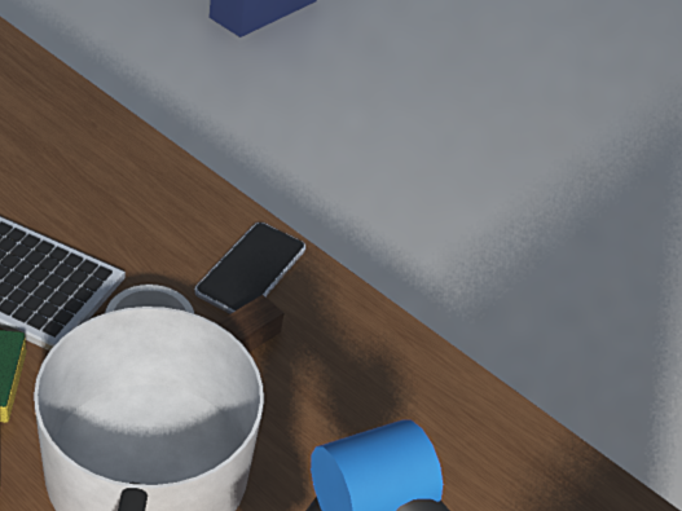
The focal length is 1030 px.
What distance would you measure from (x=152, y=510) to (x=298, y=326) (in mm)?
330

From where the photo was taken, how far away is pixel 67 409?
0.986 meters

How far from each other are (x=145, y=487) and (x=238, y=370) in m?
0.173

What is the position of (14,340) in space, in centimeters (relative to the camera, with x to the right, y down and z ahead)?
(-32.8, 8.6, 101.7)

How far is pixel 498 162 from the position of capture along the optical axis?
280.4 cm

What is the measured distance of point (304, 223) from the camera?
98.99 inches

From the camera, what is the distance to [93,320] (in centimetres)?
94.4

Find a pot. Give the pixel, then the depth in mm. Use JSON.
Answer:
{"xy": [146, 431], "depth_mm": 998}

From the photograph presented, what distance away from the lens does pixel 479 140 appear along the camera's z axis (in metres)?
2.862

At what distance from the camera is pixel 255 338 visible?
3.565 ft

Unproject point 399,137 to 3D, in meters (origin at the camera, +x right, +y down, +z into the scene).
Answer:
(0.157, -0.319, 2.817)

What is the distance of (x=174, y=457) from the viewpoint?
98.2cm

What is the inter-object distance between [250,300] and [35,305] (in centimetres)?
23.2

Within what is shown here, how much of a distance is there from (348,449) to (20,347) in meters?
0.553

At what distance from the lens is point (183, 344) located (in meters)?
0.996
